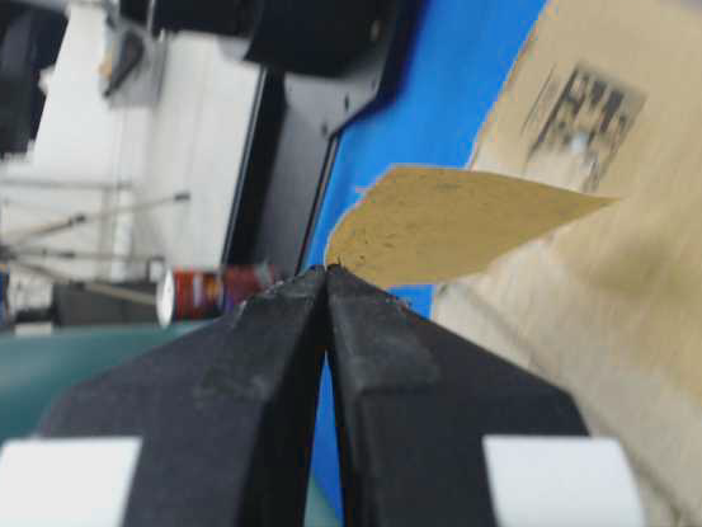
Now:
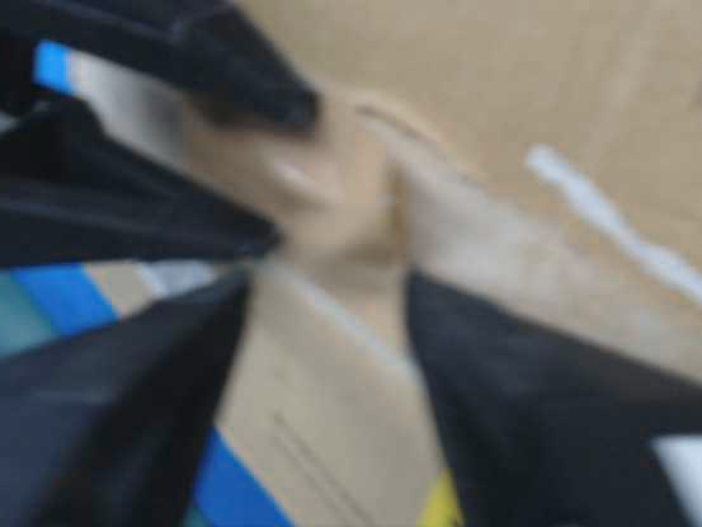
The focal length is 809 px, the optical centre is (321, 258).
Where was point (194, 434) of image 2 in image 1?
on the gripper
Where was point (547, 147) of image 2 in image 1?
out of view
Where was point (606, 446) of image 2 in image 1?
on the gripper
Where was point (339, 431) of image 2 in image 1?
out of view
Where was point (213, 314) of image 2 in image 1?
on the gripper
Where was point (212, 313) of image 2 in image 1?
on the gripper
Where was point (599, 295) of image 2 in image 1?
out of view
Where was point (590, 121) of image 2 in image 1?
out of view
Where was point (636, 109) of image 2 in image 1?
out of view
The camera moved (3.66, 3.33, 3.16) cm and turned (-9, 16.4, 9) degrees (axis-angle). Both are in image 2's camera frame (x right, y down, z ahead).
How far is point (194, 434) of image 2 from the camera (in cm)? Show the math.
Same point in image 1: it moves with the camera, so can't triangulate
Depth by eye ≈ 13.5 cm
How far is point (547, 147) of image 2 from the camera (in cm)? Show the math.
Same point in image 1: out of view, so can't triangulate
Depth by eye ≈ 13.0 cm
